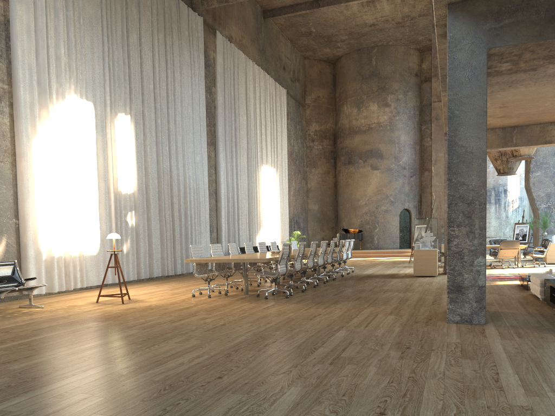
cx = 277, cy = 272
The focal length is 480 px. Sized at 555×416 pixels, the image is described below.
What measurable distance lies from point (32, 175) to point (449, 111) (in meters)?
8.10

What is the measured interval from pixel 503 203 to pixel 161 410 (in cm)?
2550

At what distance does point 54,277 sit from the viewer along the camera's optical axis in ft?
33.4

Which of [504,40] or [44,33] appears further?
[44,33]

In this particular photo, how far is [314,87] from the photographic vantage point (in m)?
28.2

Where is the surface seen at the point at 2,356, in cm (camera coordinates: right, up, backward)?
(-274, -84, -475)

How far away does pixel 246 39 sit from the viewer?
20146 millimetres

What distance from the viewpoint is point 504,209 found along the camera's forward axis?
81.7 ft

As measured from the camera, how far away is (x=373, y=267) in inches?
668

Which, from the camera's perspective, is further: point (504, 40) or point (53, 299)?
point (53, 299)

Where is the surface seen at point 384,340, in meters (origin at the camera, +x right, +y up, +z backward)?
(1.13, -0.73, -5.03)

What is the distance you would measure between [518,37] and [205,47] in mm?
13574

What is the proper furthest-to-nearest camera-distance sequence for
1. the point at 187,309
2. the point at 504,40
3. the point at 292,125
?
the point at 292,125 > the point at 187,309 > the point at 504,40

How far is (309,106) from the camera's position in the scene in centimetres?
2815

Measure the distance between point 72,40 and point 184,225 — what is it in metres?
6.11

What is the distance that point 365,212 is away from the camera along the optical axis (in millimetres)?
27158

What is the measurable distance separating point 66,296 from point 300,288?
4.98 m

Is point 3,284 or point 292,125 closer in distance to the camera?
point 3,284

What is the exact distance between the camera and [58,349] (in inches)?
197

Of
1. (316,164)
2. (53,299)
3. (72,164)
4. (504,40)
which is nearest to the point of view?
(504,40)

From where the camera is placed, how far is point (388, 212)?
2682 cm

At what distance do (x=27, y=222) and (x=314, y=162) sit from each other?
20914mm

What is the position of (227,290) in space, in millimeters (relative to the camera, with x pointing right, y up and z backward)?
(-1107, -391, -10513)
